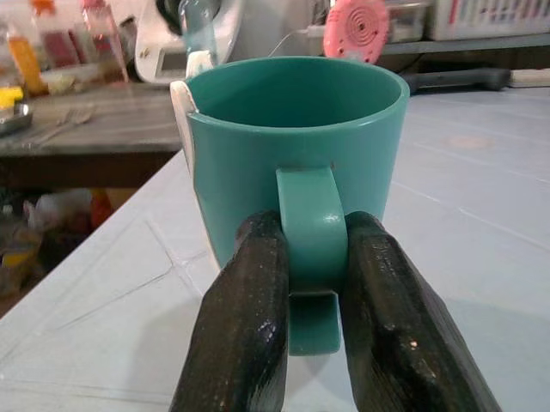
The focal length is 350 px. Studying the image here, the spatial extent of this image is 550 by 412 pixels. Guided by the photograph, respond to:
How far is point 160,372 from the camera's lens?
170mm

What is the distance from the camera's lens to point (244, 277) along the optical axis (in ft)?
0.21

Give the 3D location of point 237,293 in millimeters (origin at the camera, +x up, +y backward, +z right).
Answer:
(-17, -62, -6)

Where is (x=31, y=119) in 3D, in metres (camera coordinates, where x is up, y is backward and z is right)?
(0.159, -0.695, -0.484)

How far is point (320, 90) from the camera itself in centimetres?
15.9

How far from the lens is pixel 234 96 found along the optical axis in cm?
15.9

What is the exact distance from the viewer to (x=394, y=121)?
103 millimetres

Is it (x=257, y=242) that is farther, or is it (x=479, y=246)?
(x=479, y=246)

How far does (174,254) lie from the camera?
25.8cm

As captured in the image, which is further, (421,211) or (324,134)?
(421,211)

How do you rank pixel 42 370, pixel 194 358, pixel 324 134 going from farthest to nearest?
pixel 42 370 → pixel 324 134 → pixel 194 358

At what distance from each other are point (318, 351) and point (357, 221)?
37mm

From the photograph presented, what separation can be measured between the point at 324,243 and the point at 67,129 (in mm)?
706

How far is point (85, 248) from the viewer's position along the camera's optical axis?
0.27 meters

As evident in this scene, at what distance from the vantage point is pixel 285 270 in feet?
0.23

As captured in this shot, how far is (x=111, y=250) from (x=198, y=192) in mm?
175

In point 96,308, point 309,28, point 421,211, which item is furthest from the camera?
point 309,28

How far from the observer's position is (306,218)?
0.08 metres

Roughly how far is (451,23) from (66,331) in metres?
0.79

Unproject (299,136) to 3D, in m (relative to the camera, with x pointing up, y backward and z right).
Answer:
(0.016, -0.088, 0.007)

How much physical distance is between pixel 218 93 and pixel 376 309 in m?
0.12

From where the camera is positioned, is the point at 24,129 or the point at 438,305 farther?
the point at 24,129

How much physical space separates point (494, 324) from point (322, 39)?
77.0cm
